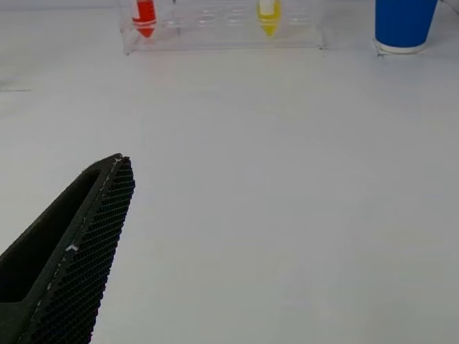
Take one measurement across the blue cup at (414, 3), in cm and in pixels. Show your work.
Real size ≈ 6.4 cm
Opposite edges: (375, 3), (437, 3)
Size in pixels = 437 − 375 = 62 px
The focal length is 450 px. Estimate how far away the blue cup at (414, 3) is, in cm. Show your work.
Depth = focal length × real size ÷ size in pixels = 450 × 6.4 ÷ 62 = 46.5 cm
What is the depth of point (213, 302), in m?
0.25
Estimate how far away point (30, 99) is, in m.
0.45
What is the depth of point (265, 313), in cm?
24.8
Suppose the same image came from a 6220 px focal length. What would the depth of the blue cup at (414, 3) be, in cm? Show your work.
Depth = focal length × real size ÷ size in pixels = 6220 × 6.4 ÷ 62 = 642.1 cm
